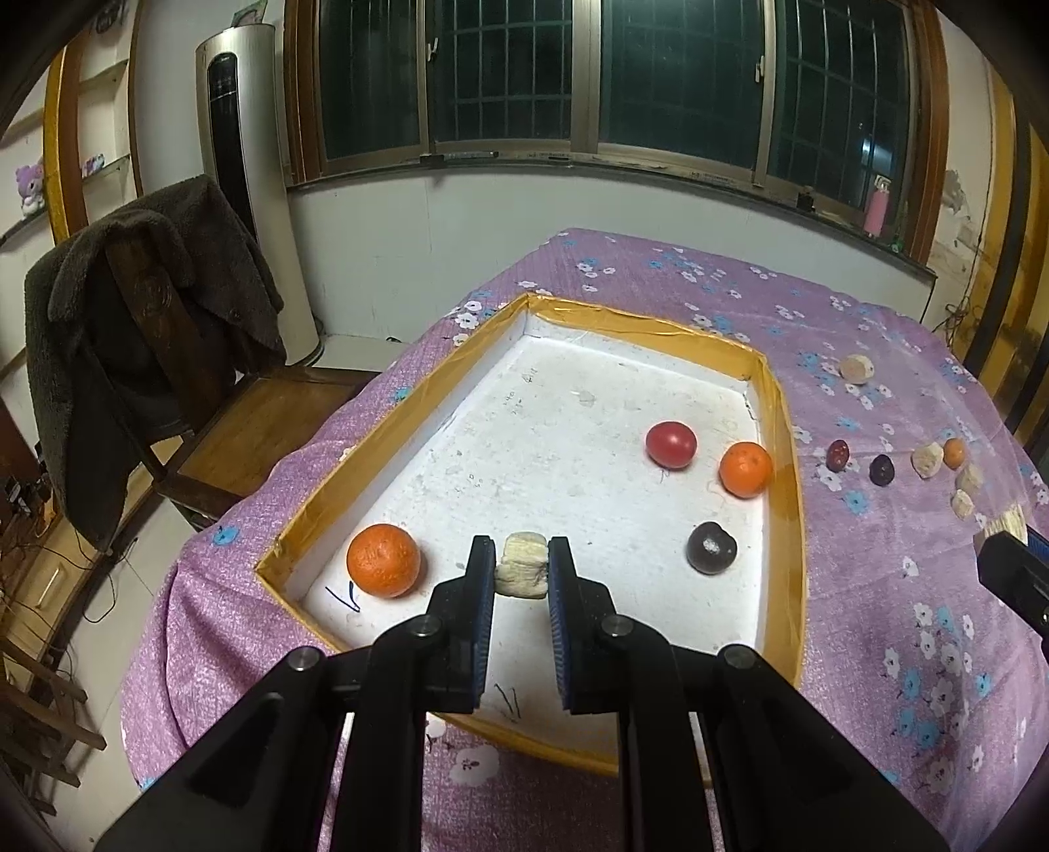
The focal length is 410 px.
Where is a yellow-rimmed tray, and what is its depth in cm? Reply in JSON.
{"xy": [784, 459], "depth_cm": 20.6}
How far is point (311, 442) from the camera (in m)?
0.246
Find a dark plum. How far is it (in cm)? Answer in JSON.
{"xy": [712, 548], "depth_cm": 17.9}
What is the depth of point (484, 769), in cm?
11.8
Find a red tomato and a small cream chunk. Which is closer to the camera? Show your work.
Red tomato: pixel (669, 444), depth ≈ 22.8 cm
Small cream chunk: pixel (522, 580), depth ≈ 11.8 cm
Depths: 11.8 < 22.8
Closer to the camera: small cream chunk
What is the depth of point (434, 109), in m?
1.149
